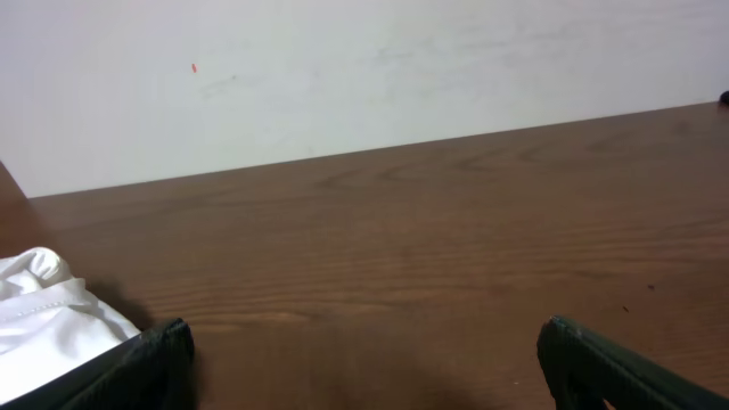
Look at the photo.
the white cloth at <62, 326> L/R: left
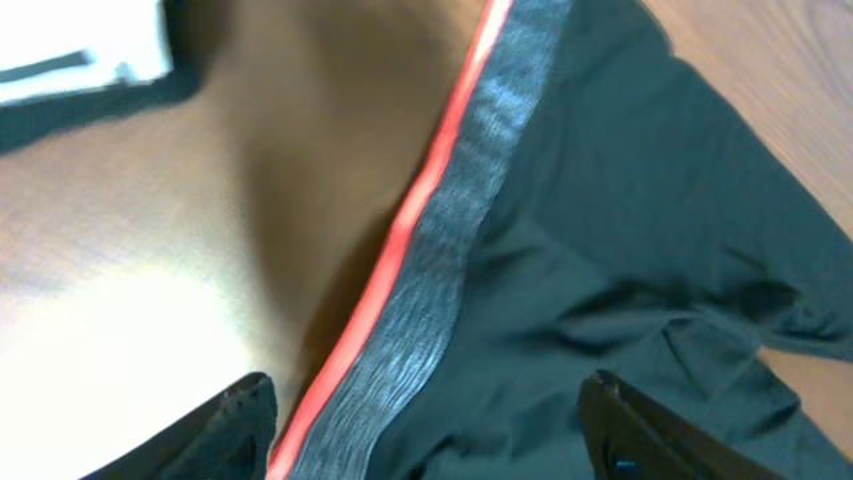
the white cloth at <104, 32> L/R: left
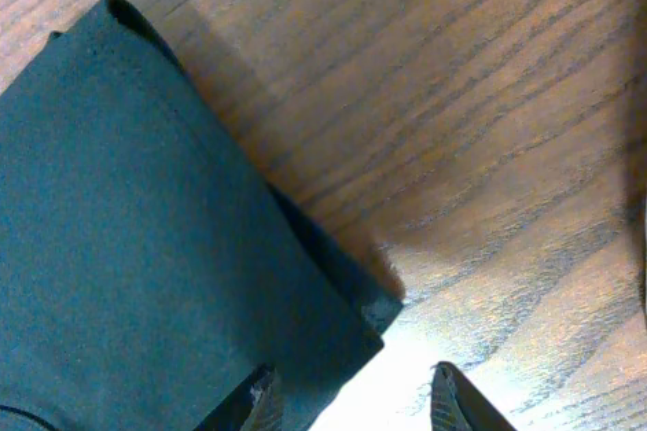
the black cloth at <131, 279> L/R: left
